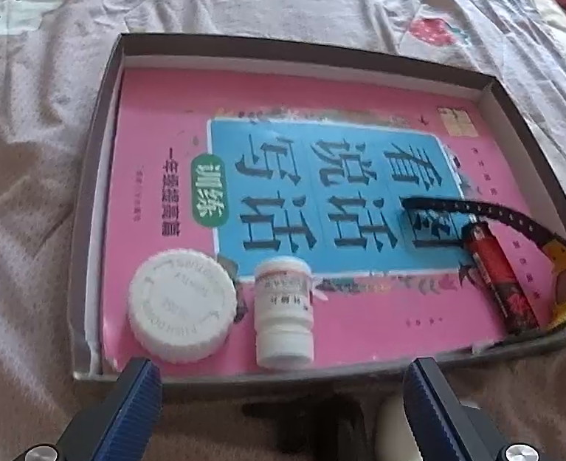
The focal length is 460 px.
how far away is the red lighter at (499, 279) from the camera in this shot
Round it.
25 centimetres
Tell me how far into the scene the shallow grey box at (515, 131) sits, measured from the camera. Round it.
33 centimetres
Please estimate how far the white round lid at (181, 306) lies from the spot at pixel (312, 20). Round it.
30 centimetres
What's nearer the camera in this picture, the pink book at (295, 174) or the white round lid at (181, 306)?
the white round lid
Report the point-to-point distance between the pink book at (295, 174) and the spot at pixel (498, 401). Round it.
18 centimetres
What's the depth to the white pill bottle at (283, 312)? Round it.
20 centimetres
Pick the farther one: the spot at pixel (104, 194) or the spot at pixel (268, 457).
the spot at pixel (104, 194)
